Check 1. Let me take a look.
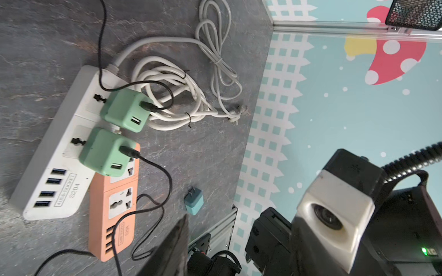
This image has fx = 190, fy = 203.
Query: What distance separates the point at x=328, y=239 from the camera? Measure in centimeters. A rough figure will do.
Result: 11 cm
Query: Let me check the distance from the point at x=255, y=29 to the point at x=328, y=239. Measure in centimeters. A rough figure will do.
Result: 62 cm
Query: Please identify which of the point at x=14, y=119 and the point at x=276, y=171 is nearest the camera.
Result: the point at x=14, y=119
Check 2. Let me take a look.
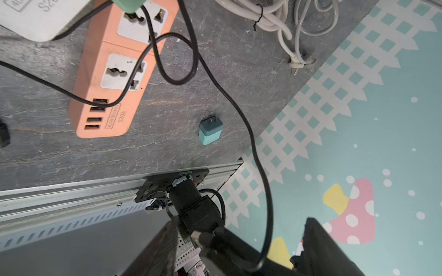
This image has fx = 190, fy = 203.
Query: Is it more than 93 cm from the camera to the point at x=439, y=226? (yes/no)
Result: no
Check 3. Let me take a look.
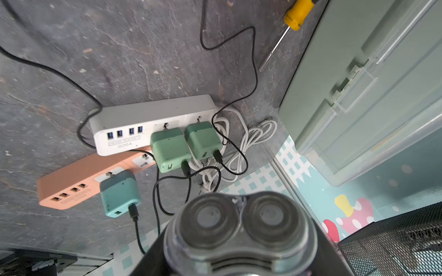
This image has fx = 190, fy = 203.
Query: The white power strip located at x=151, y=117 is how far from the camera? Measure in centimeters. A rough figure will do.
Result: 25 cm
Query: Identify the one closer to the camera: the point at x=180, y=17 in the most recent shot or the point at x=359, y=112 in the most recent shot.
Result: the point at x=180, y=17 in the most recent shot
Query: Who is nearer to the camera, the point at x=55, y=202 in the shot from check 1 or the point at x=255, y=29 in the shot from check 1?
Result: the point at x=55, y=202 in the shot from check 1
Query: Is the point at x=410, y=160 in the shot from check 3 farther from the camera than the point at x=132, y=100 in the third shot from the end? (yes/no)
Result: yes
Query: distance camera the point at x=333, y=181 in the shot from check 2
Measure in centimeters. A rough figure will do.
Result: 58 cm
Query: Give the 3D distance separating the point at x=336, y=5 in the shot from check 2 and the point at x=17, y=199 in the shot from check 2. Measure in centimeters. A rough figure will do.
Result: 49 cm
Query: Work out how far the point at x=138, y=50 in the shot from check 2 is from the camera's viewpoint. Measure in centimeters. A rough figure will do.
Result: 17 cm
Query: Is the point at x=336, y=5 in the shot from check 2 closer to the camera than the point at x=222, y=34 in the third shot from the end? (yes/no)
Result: yes
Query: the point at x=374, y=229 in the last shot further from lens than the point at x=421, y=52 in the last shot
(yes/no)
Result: yes
